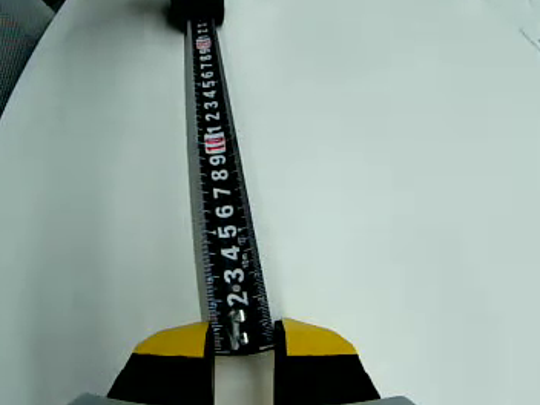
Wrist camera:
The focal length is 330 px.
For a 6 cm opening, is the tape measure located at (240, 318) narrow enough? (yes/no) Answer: yes
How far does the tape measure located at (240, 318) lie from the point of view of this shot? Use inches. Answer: 4.5 in
